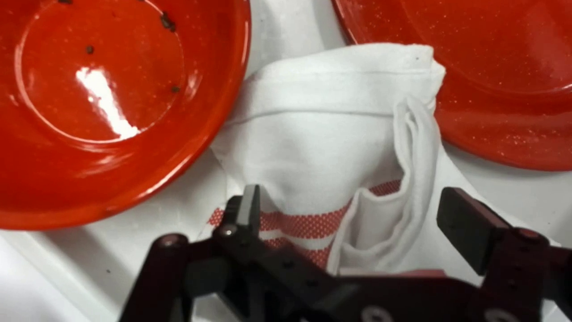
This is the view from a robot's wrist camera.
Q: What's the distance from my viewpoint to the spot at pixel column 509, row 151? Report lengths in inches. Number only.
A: 7.1
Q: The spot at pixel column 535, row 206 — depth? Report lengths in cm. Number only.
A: 20.3
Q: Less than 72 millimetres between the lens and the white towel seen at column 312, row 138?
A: no
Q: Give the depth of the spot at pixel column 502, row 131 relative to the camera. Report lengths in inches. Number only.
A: 7.3
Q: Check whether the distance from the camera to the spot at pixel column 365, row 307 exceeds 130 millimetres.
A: no
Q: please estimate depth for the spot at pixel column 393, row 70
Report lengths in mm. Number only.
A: 148
